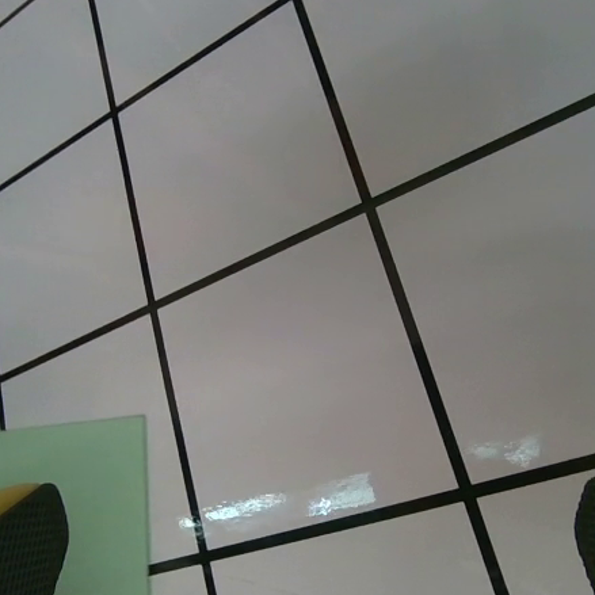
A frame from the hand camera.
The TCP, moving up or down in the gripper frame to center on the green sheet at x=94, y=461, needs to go 0.085 m down.
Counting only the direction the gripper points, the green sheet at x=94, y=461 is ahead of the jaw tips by 0.105 m.
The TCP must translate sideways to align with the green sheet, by 0.093 m left.
